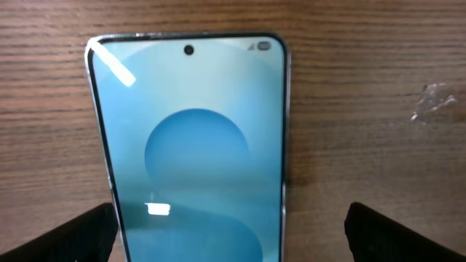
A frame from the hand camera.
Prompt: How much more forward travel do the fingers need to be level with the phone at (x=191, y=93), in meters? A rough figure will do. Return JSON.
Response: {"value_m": 0.02}

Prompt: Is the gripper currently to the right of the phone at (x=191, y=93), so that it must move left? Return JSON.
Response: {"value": true}

